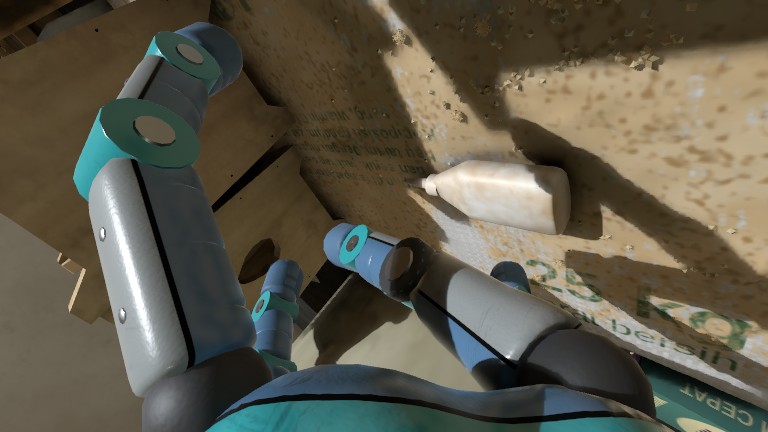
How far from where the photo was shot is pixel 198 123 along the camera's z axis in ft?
0.231

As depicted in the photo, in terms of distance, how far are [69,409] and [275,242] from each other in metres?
1.591

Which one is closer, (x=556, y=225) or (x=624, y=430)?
(x=624, y=430)

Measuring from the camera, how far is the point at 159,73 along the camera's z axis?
67mm

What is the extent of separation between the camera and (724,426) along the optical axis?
19.3 cm

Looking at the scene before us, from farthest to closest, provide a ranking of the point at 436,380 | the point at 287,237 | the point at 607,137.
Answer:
the point at 287,237 → the point at 436,380 → the point at 607,137

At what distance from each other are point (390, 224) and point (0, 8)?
0.778 feet

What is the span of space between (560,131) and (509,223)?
0.046 meters

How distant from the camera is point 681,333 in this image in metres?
0.175

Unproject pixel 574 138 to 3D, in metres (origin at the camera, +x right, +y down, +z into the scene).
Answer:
(0.072, -0.029, 0.133)

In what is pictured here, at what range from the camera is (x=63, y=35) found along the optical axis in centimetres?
16.0

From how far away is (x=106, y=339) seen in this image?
4.326ft

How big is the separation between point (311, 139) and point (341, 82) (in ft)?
0.246

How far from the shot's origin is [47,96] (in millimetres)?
158

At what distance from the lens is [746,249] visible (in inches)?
4.90

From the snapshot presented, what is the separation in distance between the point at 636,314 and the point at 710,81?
0.131 metres

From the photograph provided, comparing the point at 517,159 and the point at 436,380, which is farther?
the point at 436,380

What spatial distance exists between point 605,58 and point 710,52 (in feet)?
0.079

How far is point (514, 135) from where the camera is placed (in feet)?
0.484

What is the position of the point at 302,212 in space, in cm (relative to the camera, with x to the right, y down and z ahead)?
(-6.8, -0.3, 29.4)

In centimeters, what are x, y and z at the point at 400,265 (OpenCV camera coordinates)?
(0.4, 1.1, 8.0)

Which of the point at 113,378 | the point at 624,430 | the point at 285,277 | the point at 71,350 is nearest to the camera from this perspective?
the point at 624,430
